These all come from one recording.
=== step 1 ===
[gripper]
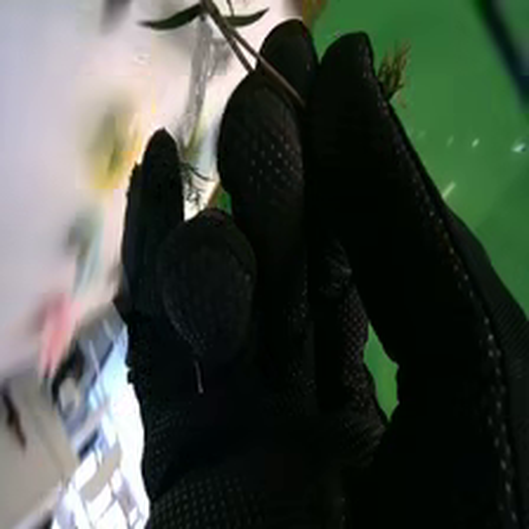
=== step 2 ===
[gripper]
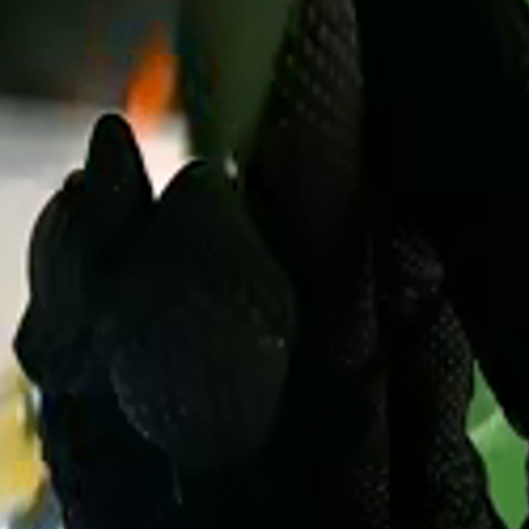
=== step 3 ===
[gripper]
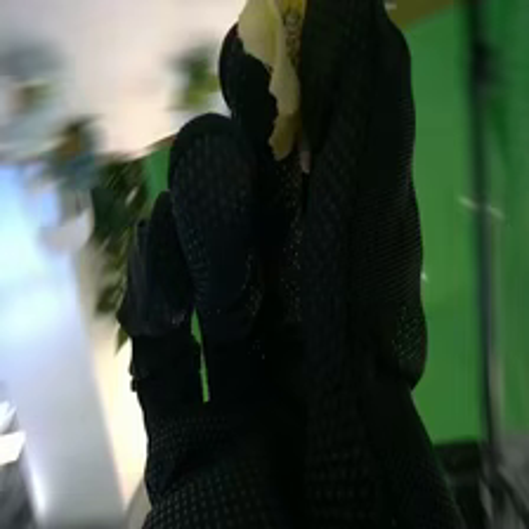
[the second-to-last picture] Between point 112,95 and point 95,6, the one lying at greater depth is point 112,95.
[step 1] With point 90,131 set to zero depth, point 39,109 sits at -31 mm.
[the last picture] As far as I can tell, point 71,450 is 2564 mm from the camera.
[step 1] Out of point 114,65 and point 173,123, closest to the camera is point 114,65.
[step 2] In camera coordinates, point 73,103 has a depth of 119 mm.
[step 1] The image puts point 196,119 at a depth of 260 mm.
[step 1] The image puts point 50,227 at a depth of 187 mm.
